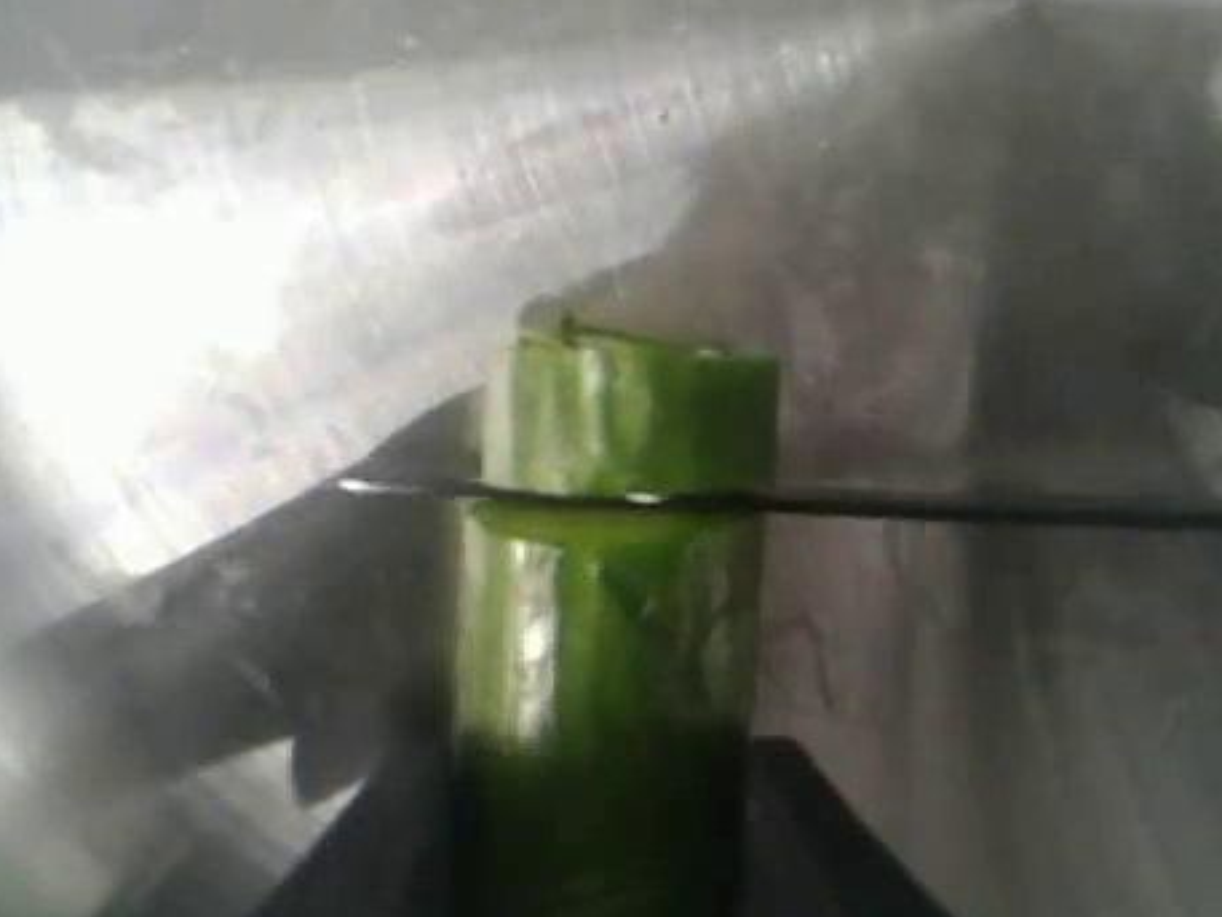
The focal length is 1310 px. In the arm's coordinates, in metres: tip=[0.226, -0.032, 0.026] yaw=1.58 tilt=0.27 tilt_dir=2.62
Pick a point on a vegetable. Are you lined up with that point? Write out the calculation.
Vegetable: pixel (608, 787)
Going straight down, the gripper lands at: (596, 834)
Error right in the image ≈ -0.002 m
Error up in the image ≈ 0.011 m
Image right, in the arm's axes = (cos(yaw), sin(yaw)) = (cos(1.58), sin(1.58)) = (-0.009, 1.000)
Image up, in the arm's axes = (-sin(yaw), cos(yaw)) = (-1.000, -0.009)
Move = error right * image right + error up * image up = -0.002 * (-0.009, 1.000) + 0.011 * (-1.000, -0.009) = (-0.011, -0.002) m
Target = tip + move = (0.226, -0.032) + (-0.011, -0.002) = (0.215, -0.034) m
Length of the move = sqrt((-0.011)^2 + (-0.002)^2) = 0.011 m
Lined up (within 0.02 m)? 0.011 < 0.02, so yes
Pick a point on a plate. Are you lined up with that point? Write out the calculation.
Plate: pixel (105, 383)
Going straight down, the gripper lands at: (596, 834)
Error right in the image ≈ -0.043 m
Error up in the image ≈ 0.040 m
Image right, in the arm's axes = (cos(yaw), sin(yaw)) = (cos(1.58), sin(1.58)) = (-0.009, 1.000)
Image up, in the arm's axes = (-sin(yaw), cos(yaw)) = (-1.000, -0.009)
Move = error right * image right + error up * image up = -0.043 * (-0.009, 1.000) + 0.040 * (-1.000, -0.009) = (-0.040, -0.043) m
Target = tip + move = (0.226, -0.032) + (-0.040, -0.043) = (0.186, -0.075) m
Length of the move = sqrt((-0.040)^2 + (-0.043)^2) = 0.059 m
Lined up (within 0.02 m)? 0.059 >= 0.02, so no
